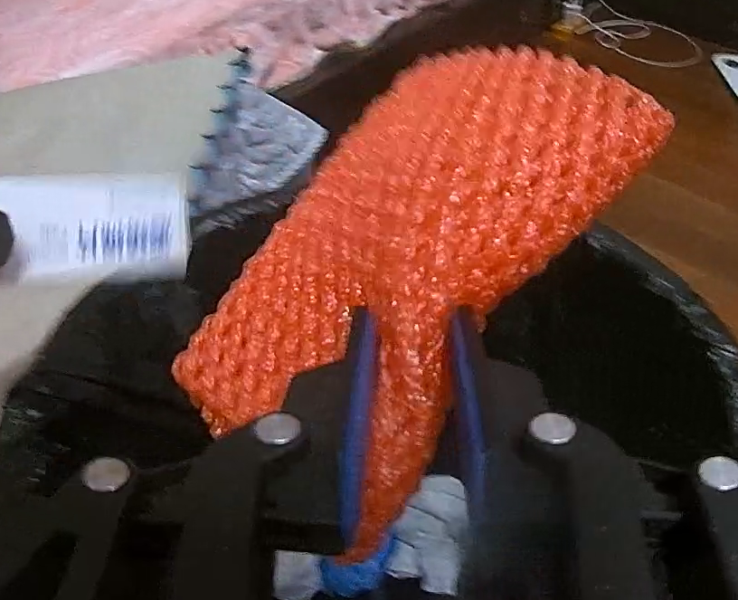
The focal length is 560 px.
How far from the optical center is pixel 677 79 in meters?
1.250

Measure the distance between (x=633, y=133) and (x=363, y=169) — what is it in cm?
7.1

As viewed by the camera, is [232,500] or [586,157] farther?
[586,157]

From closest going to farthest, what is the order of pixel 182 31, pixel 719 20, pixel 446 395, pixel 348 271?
pixel 446 395 → pixel 348 271 → pixel 182 31 → pixel 719 20

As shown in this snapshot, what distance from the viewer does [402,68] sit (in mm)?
1097

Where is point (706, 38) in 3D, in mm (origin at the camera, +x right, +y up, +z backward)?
(1062, 776, -1358)

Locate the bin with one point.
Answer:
[706,321]

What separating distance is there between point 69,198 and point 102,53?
2.388 feet

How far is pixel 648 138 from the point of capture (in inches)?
4.62

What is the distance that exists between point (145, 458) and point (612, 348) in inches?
10.11

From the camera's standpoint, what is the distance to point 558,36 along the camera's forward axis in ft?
4.742

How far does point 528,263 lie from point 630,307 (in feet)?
0.548

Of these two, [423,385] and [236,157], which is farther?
[236,157]

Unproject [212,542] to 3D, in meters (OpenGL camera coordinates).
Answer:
(-0.019, -0.030, -0.061)

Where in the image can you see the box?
[100, 222]

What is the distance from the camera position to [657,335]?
0.797 ft

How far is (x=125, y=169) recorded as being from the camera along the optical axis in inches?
15.70

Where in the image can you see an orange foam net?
[453, 176]

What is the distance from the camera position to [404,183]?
0.434 feet

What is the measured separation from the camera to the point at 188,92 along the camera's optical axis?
0.472 meters
